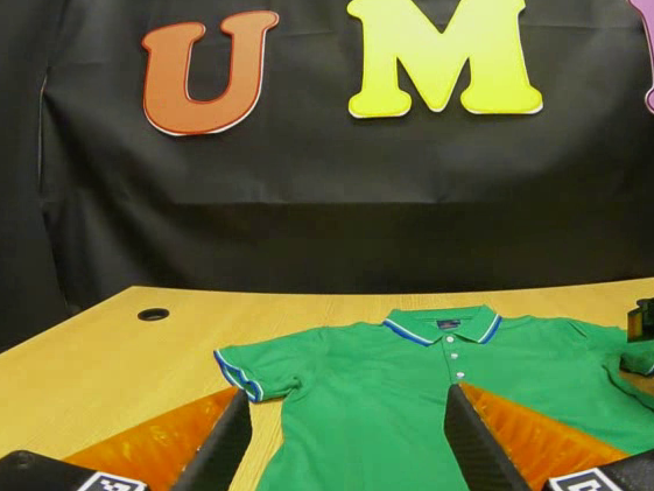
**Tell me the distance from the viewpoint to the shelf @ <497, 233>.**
I don't see any shelf in this image.

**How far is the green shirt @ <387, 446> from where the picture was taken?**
27.2 centimeters.

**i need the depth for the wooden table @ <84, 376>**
36.9 centimeters.

